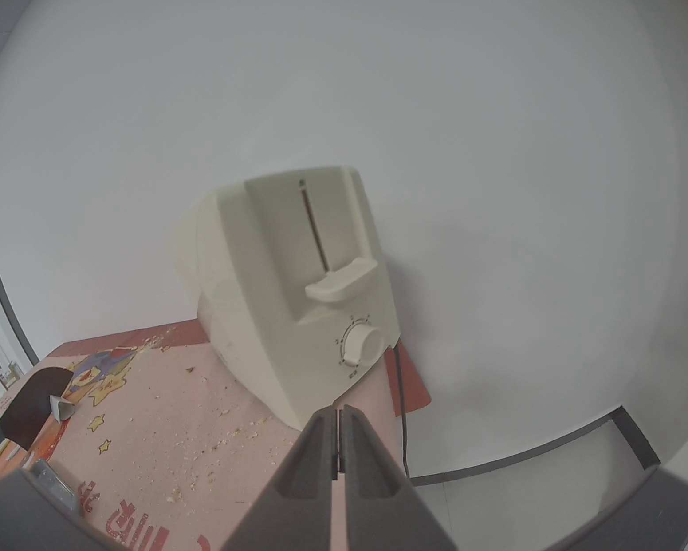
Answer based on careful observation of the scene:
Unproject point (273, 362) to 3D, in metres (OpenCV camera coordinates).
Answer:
(-0.039, 0.048, 0.118)

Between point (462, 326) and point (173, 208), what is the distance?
520mm

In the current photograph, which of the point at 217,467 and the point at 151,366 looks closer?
the point at 217,467

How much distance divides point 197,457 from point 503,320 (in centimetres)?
44.9

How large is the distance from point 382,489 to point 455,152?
13.21 inches

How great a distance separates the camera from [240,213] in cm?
10.4

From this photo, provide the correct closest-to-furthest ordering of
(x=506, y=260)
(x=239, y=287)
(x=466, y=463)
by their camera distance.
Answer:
(x=239, y=287), (x=506, y=260), (x=466, y=463)

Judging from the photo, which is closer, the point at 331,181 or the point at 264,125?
the point at 331,181

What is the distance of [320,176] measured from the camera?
0.142 m

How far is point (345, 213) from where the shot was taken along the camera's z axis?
0.159 metres

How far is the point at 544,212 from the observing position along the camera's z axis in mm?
272

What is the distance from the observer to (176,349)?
0.291 metres

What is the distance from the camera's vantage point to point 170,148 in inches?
11.26

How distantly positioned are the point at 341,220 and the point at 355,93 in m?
0.216

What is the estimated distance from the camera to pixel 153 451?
12.6 cm

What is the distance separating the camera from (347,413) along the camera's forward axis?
80mm

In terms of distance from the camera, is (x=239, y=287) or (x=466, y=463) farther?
(x=466, y=463)

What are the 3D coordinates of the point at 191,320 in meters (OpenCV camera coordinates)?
(-0.292, 0.083, 0.385)

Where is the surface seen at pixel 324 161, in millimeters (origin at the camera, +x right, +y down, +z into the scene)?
(-24, -149, 284)

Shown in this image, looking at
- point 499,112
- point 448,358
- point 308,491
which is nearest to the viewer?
point 308,491

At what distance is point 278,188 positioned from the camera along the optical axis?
120 millimetres

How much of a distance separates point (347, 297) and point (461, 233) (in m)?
0.251
